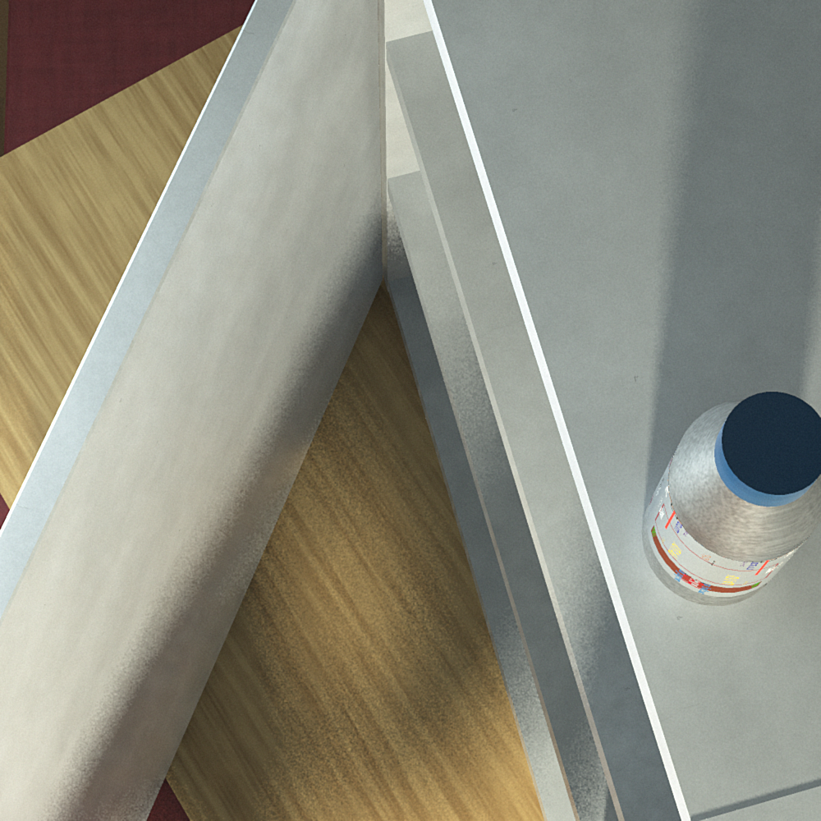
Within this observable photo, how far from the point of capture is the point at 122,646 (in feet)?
2.706

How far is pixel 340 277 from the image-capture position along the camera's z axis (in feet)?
3.303

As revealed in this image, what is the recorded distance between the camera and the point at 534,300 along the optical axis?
662 millimetres

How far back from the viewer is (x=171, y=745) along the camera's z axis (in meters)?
1.044

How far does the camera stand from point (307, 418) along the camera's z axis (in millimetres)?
1076

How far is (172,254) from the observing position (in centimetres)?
66.6

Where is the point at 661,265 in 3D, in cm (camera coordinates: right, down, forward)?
(8.7, -5.0, 66.6)

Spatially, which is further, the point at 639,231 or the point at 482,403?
the point at 482,403

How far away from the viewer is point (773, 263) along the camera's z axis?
0.666m

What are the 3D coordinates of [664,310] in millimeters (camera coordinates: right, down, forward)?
(88, -34, 661)

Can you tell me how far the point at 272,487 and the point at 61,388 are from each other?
166 millimetres

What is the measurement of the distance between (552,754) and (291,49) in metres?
0.486

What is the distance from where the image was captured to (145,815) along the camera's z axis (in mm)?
1050

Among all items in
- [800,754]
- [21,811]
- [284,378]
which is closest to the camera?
[800,754]

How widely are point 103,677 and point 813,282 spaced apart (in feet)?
1.132

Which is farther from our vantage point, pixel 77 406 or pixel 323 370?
pixel 323 370

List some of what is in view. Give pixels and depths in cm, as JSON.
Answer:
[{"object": "bottle", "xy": [736, 498], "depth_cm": 54.3}]

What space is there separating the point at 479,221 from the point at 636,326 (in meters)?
0.186
